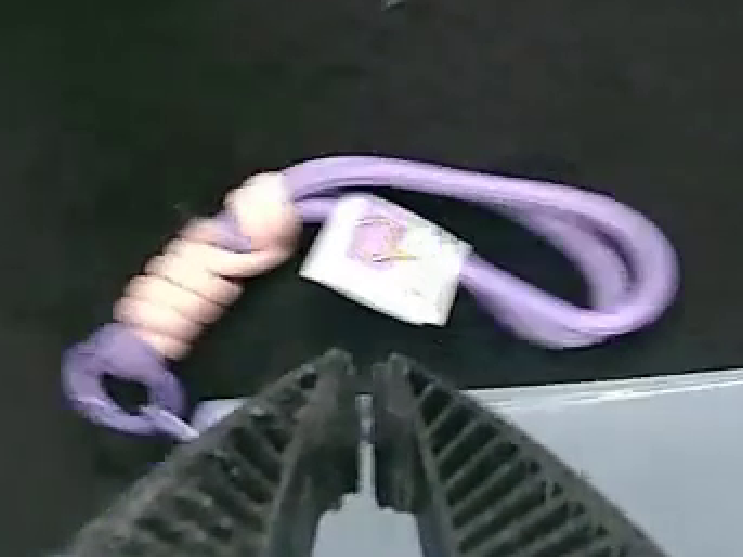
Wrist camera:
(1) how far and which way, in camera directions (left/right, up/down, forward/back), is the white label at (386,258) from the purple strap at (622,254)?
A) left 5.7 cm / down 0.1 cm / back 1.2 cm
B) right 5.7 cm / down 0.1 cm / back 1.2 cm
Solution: A)
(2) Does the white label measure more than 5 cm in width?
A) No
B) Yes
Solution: A)
